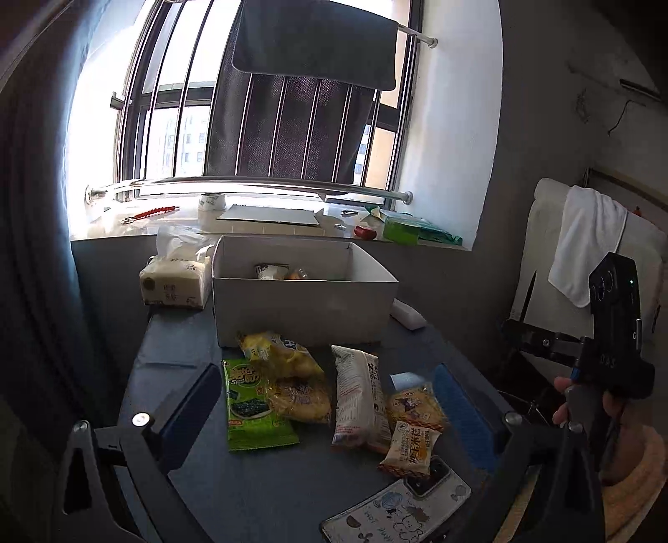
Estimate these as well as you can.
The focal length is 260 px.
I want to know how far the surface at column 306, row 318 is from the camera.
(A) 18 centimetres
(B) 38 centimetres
(B) 38 centimetres
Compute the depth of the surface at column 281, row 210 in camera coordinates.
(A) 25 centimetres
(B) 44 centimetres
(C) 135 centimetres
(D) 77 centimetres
(D) 77 centimetres
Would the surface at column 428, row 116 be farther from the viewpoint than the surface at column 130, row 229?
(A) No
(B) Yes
(B) Yes
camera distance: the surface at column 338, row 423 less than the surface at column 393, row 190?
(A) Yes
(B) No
(A) Yes
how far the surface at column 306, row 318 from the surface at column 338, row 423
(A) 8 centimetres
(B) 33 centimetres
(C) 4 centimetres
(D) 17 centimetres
(D) 17 centimetres
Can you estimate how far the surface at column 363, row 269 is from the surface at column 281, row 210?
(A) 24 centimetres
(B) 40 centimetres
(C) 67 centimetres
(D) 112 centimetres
(B) 40 centimetres
